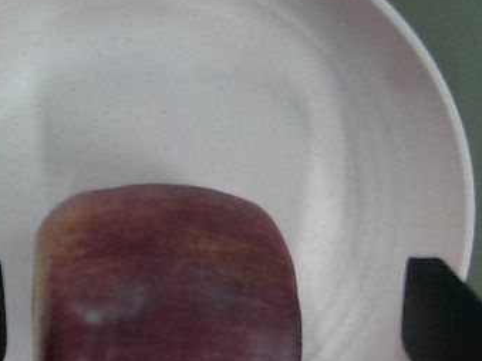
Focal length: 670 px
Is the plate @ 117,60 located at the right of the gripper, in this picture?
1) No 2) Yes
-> 1
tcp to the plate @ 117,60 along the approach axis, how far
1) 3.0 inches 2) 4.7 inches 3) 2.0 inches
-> 3
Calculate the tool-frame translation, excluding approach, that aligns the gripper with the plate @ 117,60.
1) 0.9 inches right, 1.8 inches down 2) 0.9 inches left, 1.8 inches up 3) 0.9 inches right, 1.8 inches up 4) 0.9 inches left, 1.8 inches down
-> 2
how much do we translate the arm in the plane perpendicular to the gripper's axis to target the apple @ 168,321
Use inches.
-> 0.3 inches left, 0.1 inches down
